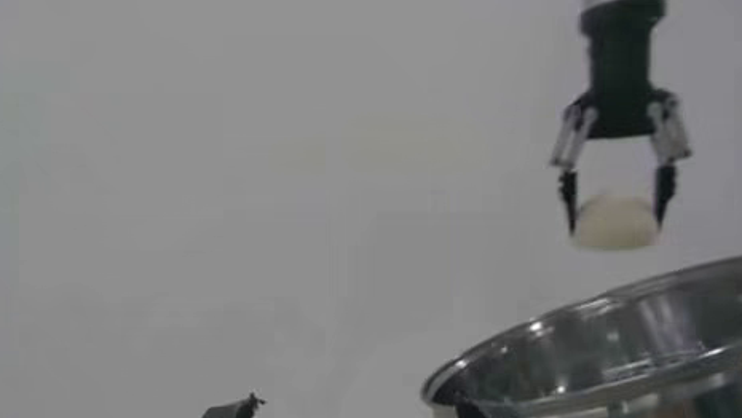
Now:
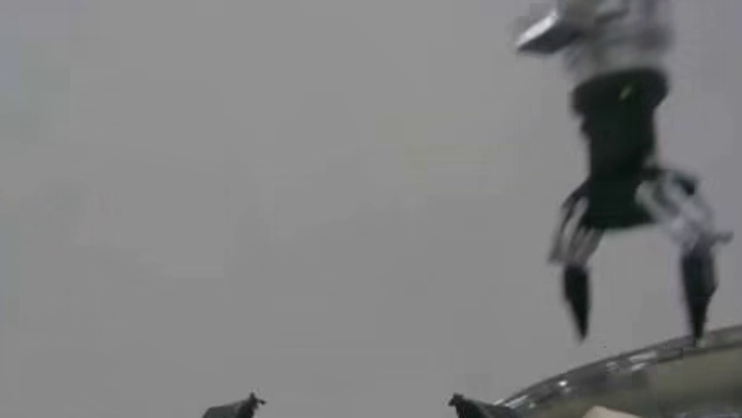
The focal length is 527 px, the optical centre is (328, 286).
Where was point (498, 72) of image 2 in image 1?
[471, 21]
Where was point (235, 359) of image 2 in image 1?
[215, 317]
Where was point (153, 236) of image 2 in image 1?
[128, 197]
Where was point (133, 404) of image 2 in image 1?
[115, 365]
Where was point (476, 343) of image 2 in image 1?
[452, 294]
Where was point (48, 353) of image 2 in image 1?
[27, 317]
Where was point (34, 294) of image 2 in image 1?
[9, 258]
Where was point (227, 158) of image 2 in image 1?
[199, 115]
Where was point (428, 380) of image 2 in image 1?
[406, 331]
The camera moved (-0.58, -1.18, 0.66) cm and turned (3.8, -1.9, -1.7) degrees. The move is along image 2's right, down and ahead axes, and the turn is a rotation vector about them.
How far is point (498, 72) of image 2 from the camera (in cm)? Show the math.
In image 1: (471, 21)
Lens distortion: small
Corrected for the turn = (471, 21) rotated by (-3.8, 1.9, 1.7) degrees = (492, 66)
Shift in x = 492 - 498 = -6 px, too small to triangulate
Depth by eye: about 69.9 cm
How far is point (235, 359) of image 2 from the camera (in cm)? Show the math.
In image 1: (215, 317)
Lens distortion: small
Corrected for the turn = (215, 317) rotated by (-3.8, 1.9, 1.7) degrees = (231, 349)
Shift in y = 349 - 359 = -10 px
Pixels from centre = 349 - 286 = 63 px
Depth = (focal length * move down - pixels from centre * move ahead) / shift = (527 * (-1.18) - 63 * 0.66) / (-10) = (-621.86 - 41.58) / (-10) = -663.44 / (-10) = 66.3 cm
